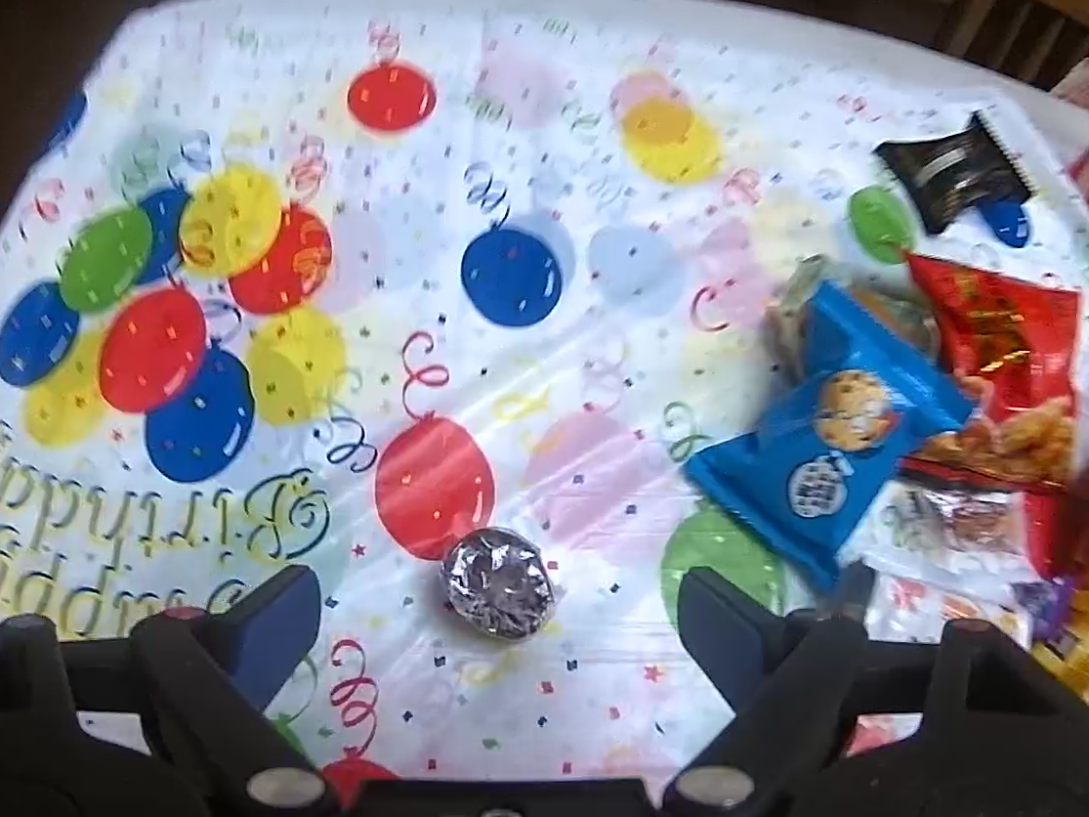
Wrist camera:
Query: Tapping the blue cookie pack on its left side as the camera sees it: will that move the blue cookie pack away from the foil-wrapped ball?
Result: Yes
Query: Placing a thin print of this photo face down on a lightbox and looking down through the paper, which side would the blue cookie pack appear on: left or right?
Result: Left
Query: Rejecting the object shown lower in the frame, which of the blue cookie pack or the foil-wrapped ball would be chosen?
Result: The blue cookie pack
